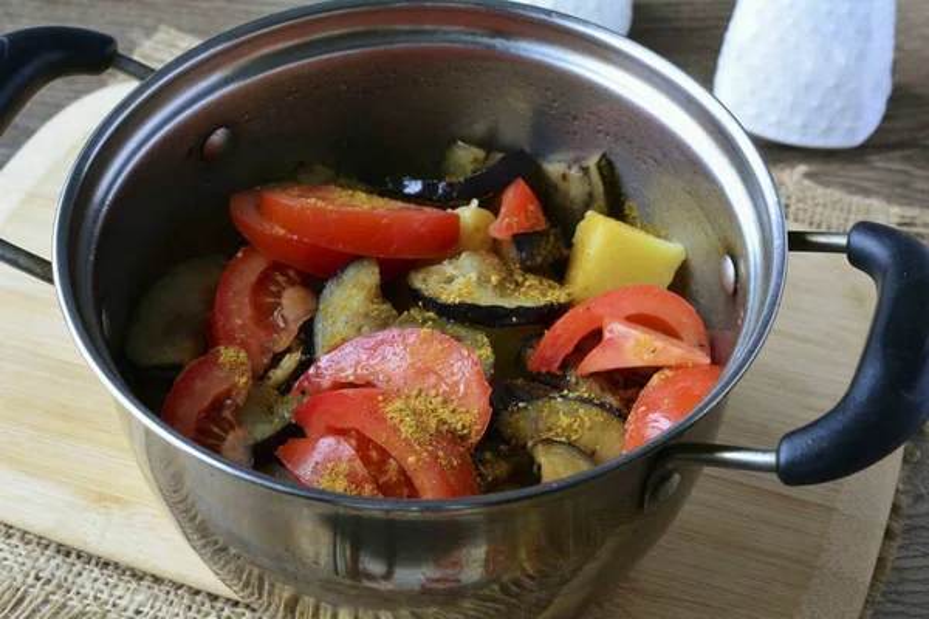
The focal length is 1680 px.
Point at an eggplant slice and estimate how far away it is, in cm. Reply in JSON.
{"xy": [486, 291], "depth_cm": 43.5}
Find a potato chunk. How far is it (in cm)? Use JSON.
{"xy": [618, 257], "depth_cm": 44.3}
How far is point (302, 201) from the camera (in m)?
0.448
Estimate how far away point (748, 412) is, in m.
0.479
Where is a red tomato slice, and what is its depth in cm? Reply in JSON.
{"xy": [361, 222], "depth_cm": 44.2}
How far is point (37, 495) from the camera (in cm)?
45.1
